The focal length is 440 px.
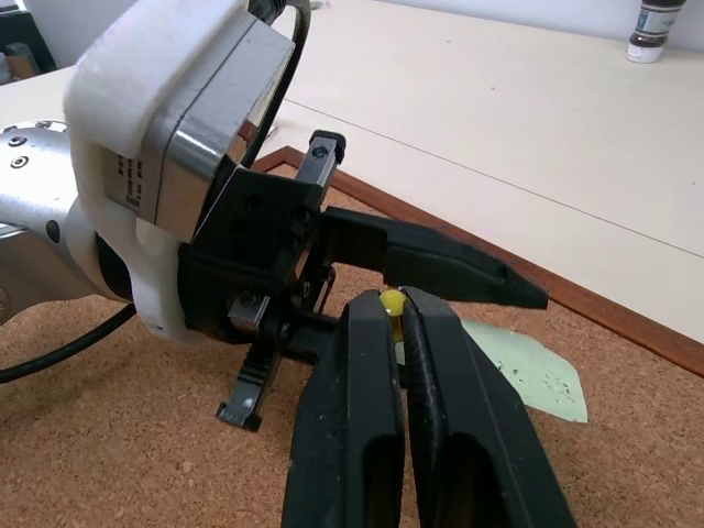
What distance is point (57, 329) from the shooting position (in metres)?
0.23

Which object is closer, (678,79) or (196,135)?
(196,135)

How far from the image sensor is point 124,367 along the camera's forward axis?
8.28 inches

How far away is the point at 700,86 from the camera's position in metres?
0.46

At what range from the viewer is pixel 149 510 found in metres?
0.16

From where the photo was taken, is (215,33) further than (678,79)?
No

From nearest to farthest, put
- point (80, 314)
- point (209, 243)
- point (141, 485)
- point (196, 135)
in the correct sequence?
point (196, 135), point (209, 243), point (141, 485), point (80, 314)

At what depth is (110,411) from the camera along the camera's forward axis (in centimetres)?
19.3

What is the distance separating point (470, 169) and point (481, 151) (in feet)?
0.11

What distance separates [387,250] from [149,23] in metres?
0.09

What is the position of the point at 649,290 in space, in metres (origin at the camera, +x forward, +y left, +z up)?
(0.250, -0.177, -0.015)

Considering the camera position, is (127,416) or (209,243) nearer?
(209,243)

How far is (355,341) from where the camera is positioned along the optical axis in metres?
0.07

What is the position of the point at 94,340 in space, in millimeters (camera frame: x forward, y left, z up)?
(186, 110, -33)

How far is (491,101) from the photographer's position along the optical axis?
0.45 meters

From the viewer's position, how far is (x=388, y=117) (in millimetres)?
433

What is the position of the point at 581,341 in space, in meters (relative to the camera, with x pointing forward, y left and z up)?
(0.211, -0.116, -0.038)

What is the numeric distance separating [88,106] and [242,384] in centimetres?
9.0

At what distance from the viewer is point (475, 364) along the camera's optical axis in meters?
0.07

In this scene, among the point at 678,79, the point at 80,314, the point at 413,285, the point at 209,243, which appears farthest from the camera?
the point at 678,79

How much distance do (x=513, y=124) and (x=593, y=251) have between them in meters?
0.18

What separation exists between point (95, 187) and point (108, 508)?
5.40 inches

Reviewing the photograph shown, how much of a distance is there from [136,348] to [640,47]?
0.62 m
